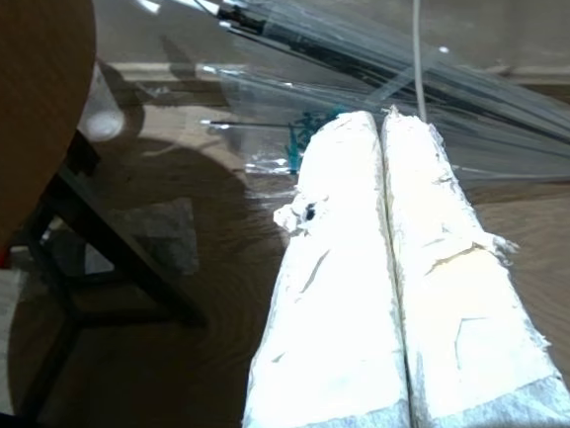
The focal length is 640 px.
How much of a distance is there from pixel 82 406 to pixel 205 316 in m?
0.168

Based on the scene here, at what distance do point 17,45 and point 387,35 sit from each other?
480 mm

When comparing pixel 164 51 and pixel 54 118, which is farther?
pixel 164 51

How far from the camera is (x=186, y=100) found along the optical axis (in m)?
0.878

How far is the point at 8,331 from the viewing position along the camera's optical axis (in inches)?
31.19

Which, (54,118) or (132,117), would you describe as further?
(132,117)

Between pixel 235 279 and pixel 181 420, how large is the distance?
0.551 ft

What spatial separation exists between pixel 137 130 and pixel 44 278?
0.230 metres

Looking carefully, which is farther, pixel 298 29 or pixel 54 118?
pixel 298 29

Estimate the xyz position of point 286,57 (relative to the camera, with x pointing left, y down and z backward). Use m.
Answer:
(-0.003, -0.179, -0.725)

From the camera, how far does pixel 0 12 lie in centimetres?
30.0

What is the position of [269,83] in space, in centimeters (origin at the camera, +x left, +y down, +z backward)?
(1.9, -15.9, -77.1)

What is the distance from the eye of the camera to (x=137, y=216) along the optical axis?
2.709 feet

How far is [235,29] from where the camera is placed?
712mm

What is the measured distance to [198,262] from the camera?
79.5cm

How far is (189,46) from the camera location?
0.802 meters

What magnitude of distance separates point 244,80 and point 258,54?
0.048 metres

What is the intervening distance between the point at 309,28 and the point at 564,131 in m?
0.328

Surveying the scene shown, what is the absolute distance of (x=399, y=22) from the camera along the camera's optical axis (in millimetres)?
722

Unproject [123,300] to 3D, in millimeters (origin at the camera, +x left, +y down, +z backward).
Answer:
(190, 102, -773)

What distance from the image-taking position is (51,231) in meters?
0.819
